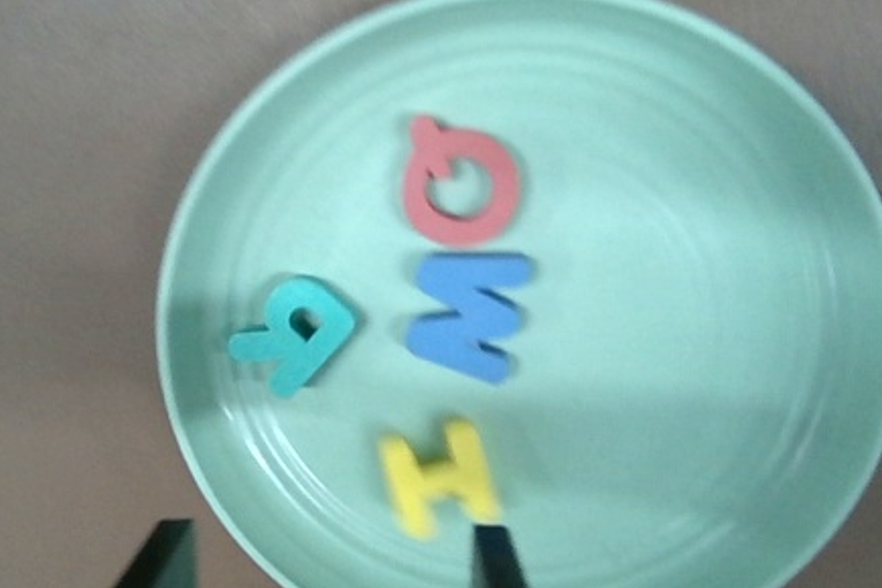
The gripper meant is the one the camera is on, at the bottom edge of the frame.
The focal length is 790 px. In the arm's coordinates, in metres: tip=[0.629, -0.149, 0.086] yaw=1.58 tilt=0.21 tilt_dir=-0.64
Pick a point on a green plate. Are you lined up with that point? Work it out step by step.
Green plate: pixel (688, 422)
Where the gripper would land: (381, 420)
Gap right in the image ≈ 0.092 m
Gap up in the image ≈ 0.002 m
Image right, in the arm's axes = (cos(yaw), sin(yaw)) = (cos(1.58), sin(1.58)) = (-0.009, 1.000)
Image up, in the arm's axes = (-sin(yaw), cos(yaw)) = (-1.000, -0.009)
Move = gap right · image right + gap up · image up = 0.092 · (-0.009, 1.000) + 0.002 · (-1.000, -0.009) = (-0.003, 0.092) m
Goal = tip + move = (0.629, -0.149) + (-0.003, 0.092) = (0.626, -0.057) m
Length of the move = √((-0.003)² + 0.092²) = 0.092 m
Lined up (within 0.02 m)? 0.092 ≥ 0.02, so no
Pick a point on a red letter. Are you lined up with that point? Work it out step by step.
Red letter: pixel (441, 142)
Where the gripper would land: (381, 420)
Gap right in the image ≈ 0.020 m
Gap up in the image ≈ 0.085 m
Image right, in the arm's axes = (cos(yaw), sin(yaw)) = (cos(1.58), sin(1.58)) = (-0.009, 1.000)
Image up, in the arm's axes = (-sin(yaw), cos(yaw)) = (-1.000, -0.009)
Move = gap right · image right + gap up · image up = 0.020 · (-0.009, 1.000) + 0.085 · (-1.000, -0.009) = (-0.085, 0.019) m
Goal = tip + move = (0.629, -0.149) + (-0.085, 0.019) = (0.544, -0.130) m
Length of the move = √((-0.085)² + 0.019²) = 0.087 m
Lined up (within 0.02 m)? 0.087 ≥ 0.02, so no
